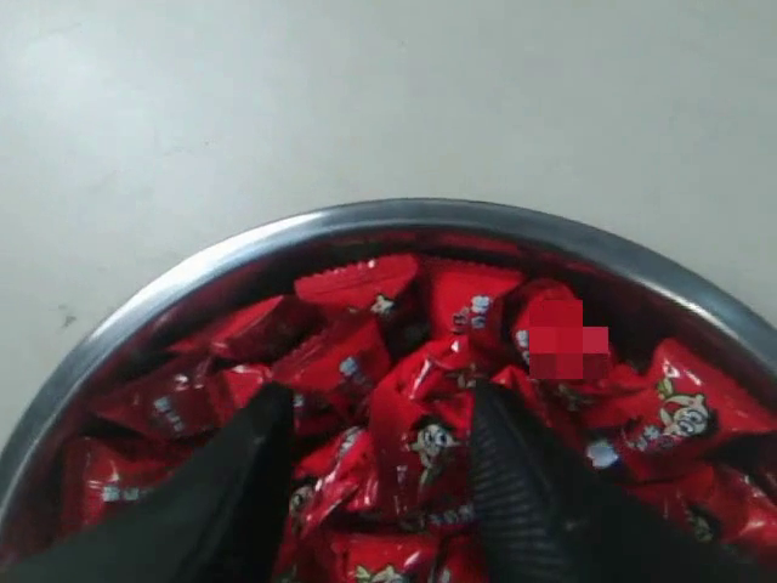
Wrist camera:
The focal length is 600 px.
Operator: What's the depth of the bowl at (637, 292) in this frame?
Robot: 13.7 cm.
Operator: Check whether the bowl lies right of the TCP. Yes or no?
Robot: Yes.
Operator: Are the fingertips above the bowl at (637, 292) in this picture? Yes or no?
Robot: No.
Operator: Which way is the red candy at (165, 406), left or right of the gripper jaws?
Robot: Left.
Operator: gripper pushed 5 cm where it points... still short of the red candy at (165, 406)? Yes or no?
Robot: No.
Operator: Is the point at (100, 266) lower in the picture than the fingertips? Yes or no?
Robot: No.
